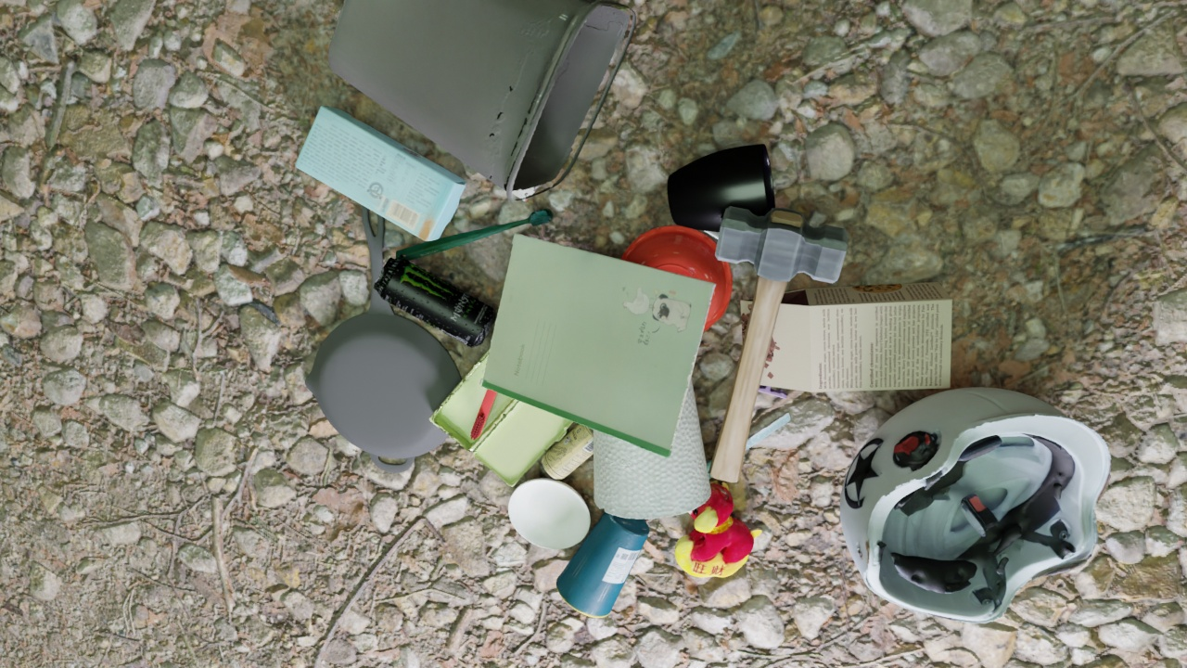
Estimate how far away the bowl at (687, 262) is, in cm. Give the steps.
Edges: (638, 236), (726, 310)
Physical size ~ 12.6 cm
Apparent size = sqrt((726 - 638)**2 + (310 - 236)**2) = 115 px
Focal length ~ 850 px
Distance = focal length * physical size / apparent size = 850 * 12.6 / 115 = 93.1 cm
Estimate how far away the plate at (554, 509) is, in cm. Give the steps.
Edges: (508, 515), (590, 515)
Physical size ~ 10.2 cm
Apparent size = 590 - 508 = 82 px
Distance = focal length * physical size / apparent size = 850 * 10.2 / 82 = 105.7 cm
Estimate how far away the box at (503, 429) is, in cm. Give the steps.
Edges: (458, 384), (543, 456)
Physical size ~ 13.2 cm
Apparent size = sqrt((543 - 458)**2 + (456 - 384)**2) = 111 px
Distance = focal length * physical size / apparent size = 850 * 13.2 / 111 = 101.1 cm
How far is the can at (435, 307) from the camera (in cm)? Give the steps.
Edges: (381, 273), (491, 331)
Physical size ~ 14.2 cm
Apparent size = sqrt((491 - 381)**2 + (331 - 273)**2) = 124 px
Distance = focal length * physical size / apparent size = 850 * 14.2 / 124 = 97.3 cm
